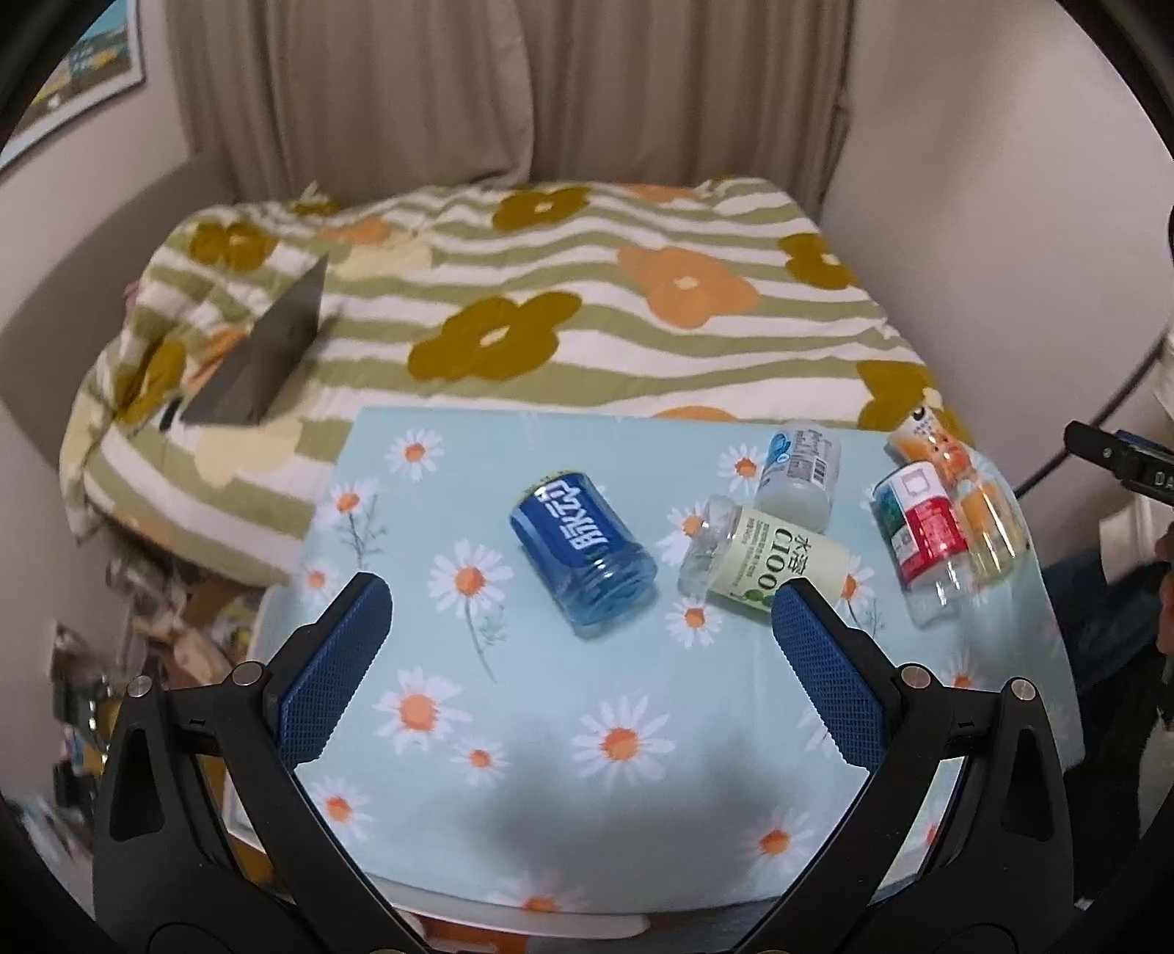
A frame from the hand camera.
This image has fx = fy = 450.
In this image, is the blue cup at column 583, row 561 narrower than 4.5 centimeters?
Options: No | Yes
No

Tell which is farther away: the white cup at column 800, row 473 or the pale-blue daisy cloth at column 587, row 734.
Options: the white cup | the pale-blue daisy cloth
the white cup

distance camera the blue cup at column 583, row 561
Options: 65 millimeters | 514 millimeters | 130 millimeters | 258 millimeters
258 millimeters

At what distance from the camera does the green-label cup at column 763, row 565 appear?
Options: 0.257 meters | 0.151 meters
0.257 meters

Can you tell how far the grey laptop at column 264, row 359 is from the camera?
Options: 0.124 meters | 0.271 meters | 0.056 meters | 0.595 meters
0.595 meters

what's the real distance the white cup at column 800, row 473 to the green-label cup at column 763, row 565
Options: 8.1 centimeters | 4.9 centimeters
8.1 centimeters

